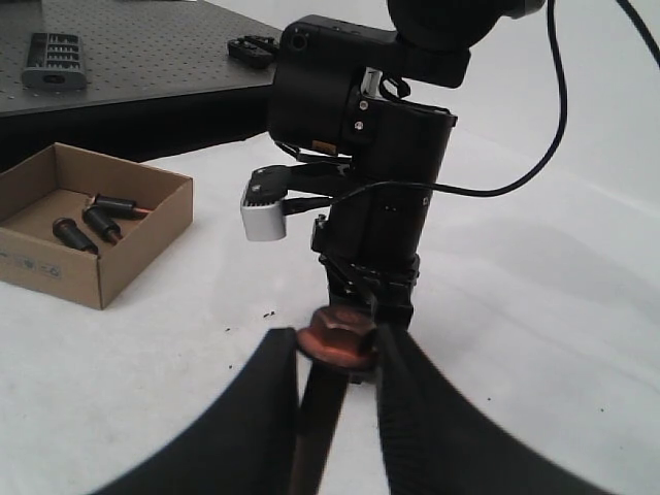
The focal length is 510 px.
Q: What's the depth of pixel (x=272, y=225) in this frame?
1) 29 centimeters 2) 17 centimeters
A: 1
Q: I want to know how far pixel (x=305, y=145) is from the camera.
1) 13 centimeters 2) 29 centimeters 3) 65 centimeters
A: 2
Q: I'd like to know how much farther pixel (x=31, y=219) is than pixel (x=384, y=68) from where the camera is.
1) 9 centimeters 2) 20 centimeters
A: 2
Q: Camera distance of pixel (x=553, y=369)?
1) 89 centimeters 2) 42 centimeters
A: 2
